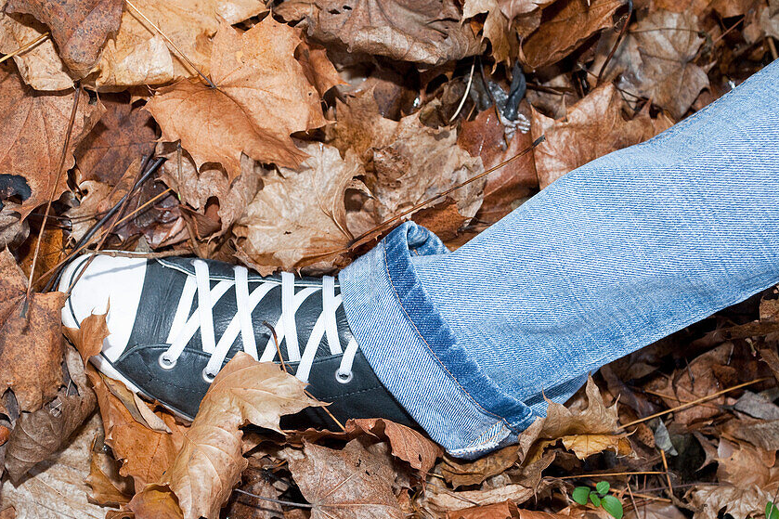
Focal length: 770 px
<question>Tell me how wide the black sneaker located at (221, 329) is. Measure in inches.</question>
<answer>About 3.4in.</answer>
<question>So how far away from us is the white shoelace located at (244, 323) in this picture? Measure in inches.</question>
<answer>The depth is 16.6in.</answer>
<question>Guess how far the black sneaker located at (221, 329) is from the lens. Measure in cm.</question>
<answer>Maybe 42.3cm.</answer>
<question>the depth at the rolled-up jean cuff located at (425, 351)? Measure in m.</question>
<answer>About 0.381m.</answer>
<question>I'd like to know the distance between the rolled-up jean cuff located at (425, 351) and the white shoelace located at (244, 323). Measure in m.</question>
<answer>Best guess: 0.103m.</answer>
